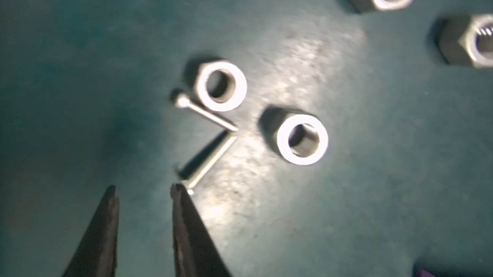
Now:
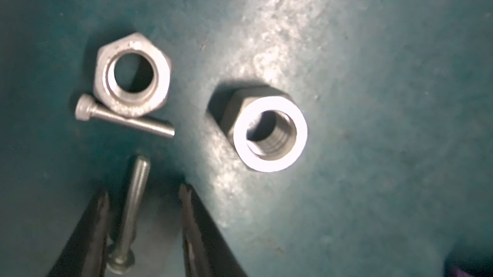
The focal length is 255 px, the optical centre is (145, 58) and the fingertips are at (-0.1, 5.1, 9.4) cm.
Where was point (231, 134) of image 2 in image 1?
[275, 136]
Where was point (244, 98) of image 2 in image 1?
[287, 113]
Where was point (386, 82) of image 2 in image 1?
[382, 123]
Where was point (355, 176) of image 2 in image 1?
[354, 186]
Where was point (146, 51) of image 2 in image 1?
[231, 71]
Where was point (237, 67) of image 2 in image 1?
[283, 94]
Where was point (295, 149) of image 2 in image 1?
[317, 153]
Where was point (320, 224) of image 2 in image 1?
[326, 217]
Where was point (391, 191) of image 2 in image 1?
[379, 202]
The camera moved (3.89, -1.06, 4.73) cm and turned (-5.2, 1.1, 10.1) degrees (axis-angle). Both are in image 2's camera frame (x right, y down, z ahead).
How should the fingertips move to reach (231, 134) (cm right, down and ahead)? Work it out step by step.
Same point in image 1: (275, 136)
Lens distortion: small
Corrected for the turn = (275, 136) rotated by (5.2, -1.1, -10.1) degrees = (276, 88)
Parallax in y = 88 - 134 = -46 px
Pixels from centre = 88 - 58 = 30 px
Depth = (focal length * move down - pixels from centre * move ahead) / parallax = (255 * (-1.06) - 30 * 4.73) / (-46) = (-270.3 - 141.9) / (-46) = -412.2 / (-46) = 9.0 cm
Right of the camera ~ 3.0 cm
Down from the camera ~ 2.5 cm
From the fingertips = (right, down, depth) - fingertips = (3.0, 2.5, 9.0) - (-0.1, 5.1, 9.4) = (3.1, -2.6, -0.4) cm
Between the fingers? no
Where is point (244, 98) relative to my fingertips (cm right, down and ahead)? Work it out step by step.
Same point in image 1: (287, 113)
Lens distortion: small
Corrected for the turn = (287, 113) rotated by (5.2, -1.1, -10.1) degrees = (284, 64)
Parallax in x = 284 - 244 = 40 px
Pixels from centre = 284 - 145 = 139 px
Depth = (focal length * move right - pixels from centre * move ahead) / parallax = (255 * 3.89 - 139 * 4.73) / 40 = (991.95 - 657.47) / 40 = 334.48 / 40 = 8.4 cm
Right of the camera = (x - centre x) * depth / focal length = (244 - 145) * 8.4 / 255 = 3.3 cm
Down from the camera = (y - centre y) * depth / focal length = (98 - 58) * 8.4 / 255 = 1.3 cm
From the fingertips = (right, down, depth) - fingertips = (3.3, 1.3, 8.4) - (-0.1, 5.1, 9.4) = (3.4, -3.8, -1.0) cm
Between the fingers? no
